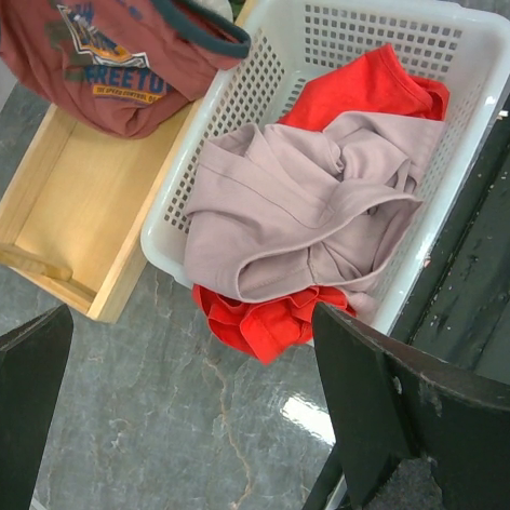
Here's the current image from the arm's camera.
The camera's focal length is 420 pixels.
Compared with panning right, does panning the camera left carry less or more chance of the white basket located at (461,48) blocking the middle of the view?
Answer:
Less.
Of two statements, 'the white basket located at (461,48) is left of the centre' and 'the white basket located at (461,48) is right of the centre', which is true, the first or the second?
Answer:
The second.
